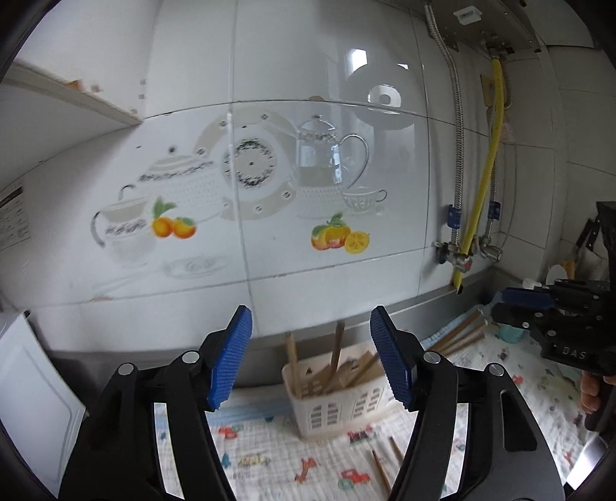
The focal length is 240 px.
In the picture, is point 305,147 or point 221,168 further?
point 305,147

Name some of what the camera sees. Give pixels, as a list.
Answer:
- printed cloth (269,462)
- loose chopsticks (380,467)

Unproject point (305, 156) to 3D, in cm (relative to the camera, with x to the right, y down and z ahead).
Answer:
(-0.8, -12.7, 30.9)

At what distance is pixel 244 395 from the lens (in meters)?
0.348

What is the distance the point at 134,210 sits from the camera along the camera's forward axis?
254mm

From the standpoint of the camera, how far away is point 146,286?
0.290 meters

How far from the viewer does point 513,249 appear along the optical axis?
47.8 centimetres

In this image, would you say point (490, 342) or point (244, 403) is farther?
point (490, 342)

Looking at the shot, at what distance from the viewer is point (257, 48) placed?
23.4 cm

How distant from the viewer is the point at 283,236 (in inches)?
13.22

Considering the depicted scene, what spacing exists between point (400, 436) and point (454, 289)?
1.132 ft

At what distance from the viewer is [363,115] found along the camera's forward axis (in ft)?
1.027

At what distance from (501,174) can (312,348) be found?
635 mm

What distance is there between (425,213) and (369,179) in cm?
14.3

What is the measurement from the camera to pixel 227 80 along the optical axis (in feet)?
0.791

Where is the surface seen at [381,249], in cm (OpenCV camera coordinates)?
(12.1, 0.1, 39.7)

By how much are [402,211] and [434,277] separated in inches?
7.43

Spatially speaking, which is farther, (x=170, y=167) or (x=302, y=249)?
(x=302, y=249)
